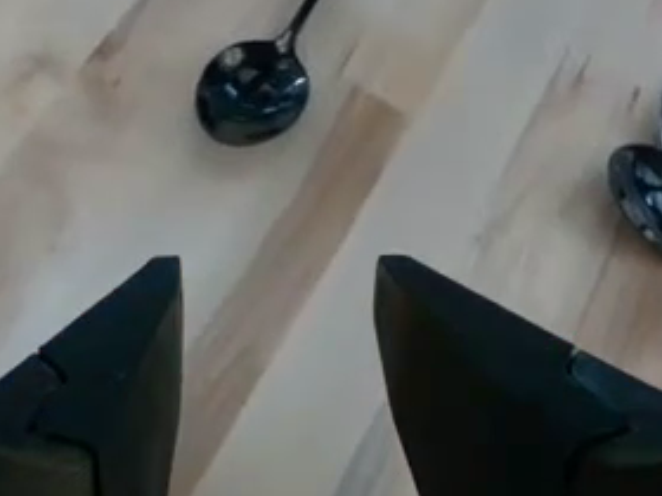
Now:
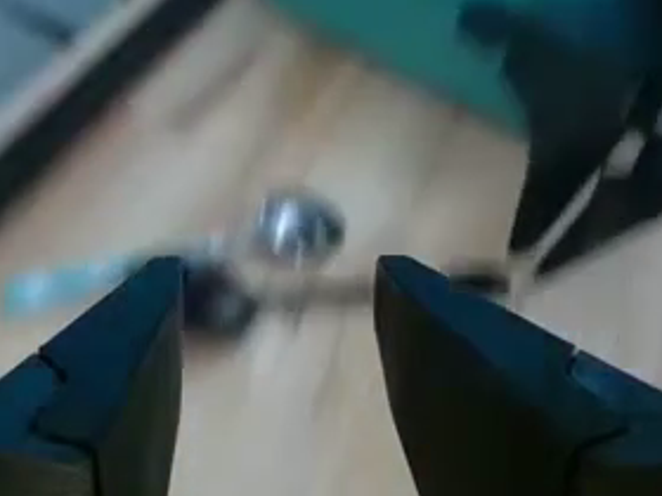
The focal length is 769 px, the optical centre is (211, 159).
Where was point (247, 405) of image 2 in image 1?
out of view
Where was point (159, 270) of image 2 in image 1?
on the gripper
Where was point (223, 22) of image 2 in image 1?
out of view
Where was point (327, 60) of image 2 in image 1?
out of view
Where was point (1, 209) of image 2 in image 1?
out of view
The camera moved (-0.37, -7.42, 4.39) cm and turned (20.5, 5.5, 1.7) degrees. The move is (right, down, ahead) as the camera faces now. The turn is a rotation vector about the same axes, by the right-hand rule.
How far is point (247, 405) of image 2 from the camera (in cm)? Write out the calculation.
Match in image 1: out of view, so can't triangulate
Depth ≈ 33.2 cm
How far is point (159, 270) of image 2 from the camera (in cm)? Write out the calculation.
Match in image 1: it moves with the camera, so can't triangulate
Depth ≈ 10.1 cm
